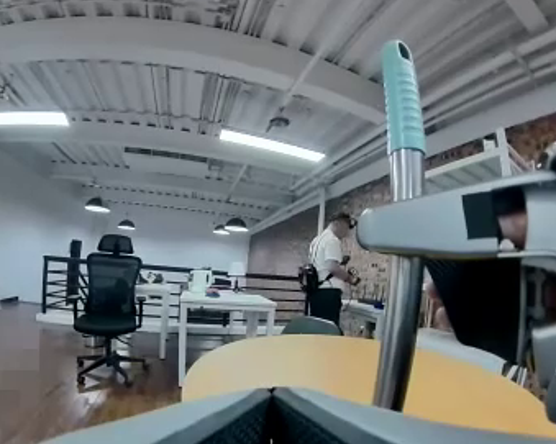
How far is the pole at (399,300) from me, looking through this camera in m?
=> 0.13
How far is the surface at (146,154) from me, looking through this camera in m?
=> 3.55
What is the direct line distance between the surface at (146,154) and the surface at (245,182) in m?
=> 2.06
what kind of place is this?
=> it's an indoor office or workshop space with a wooden floor and a brick wall.
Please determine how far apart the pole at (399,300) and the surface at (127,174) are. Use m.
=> 5.45
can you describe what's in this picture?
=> a gripper holds a metal utensil with a teal handle near a round yellowish table, with a person standing by a table, an office chair and white desks in the background.
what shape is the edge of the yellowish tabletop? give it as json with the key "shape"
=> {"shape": "round"}
